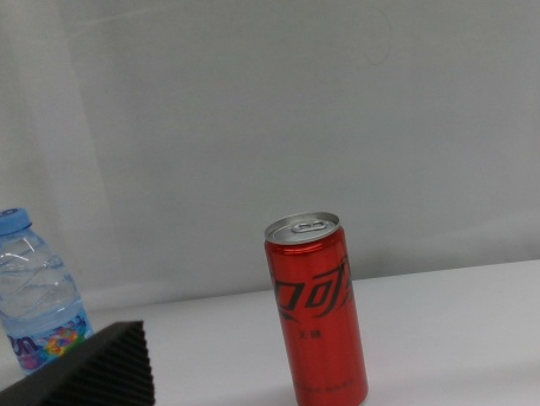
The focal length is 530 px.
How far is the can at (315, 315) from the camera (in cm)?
37.2
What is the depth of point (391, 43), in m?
0.544
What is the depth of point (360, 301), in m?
0.556
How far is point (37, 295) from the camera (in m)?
0.455
